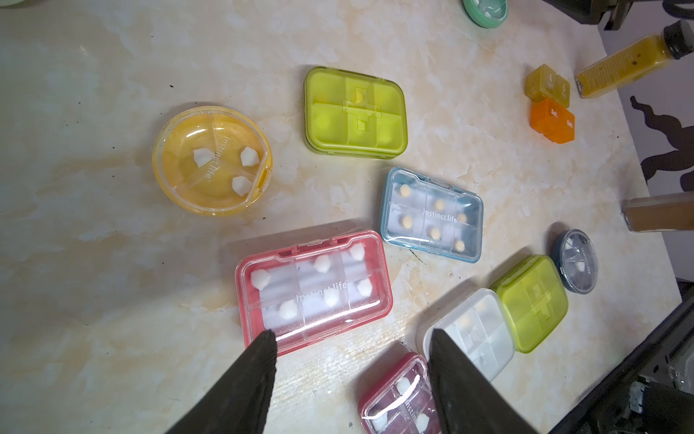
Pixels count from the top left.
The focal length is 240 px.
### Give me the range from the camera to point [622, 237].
384 mm.

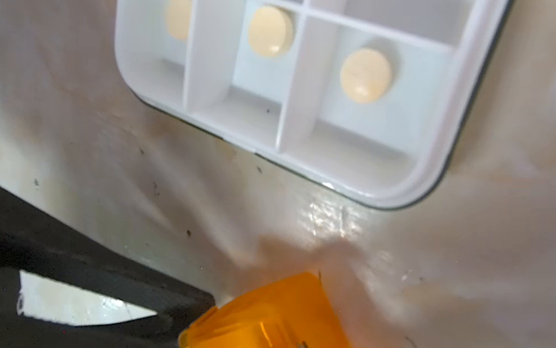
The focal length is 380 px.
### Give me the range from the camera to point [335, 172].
90 mm.

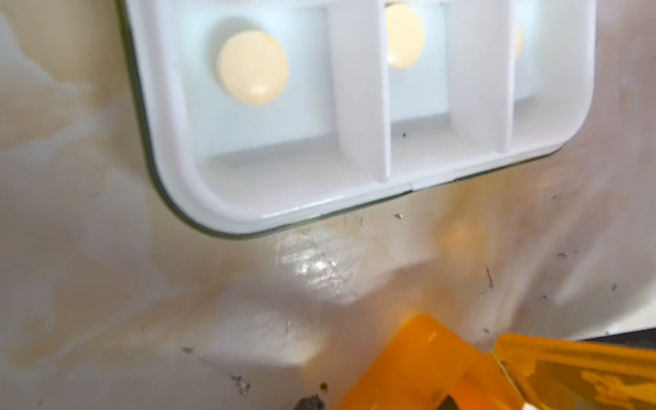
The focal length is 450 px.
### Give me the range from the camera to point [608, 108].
126 mm.

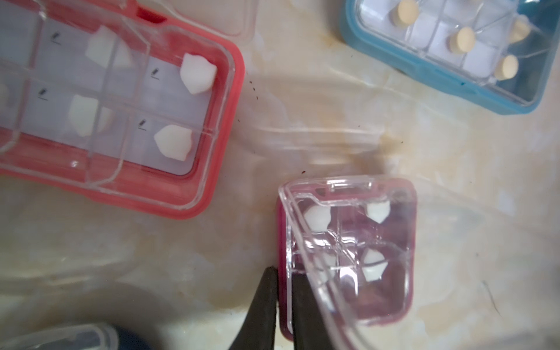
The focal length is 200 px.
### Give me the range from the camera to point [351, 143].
100 mm.

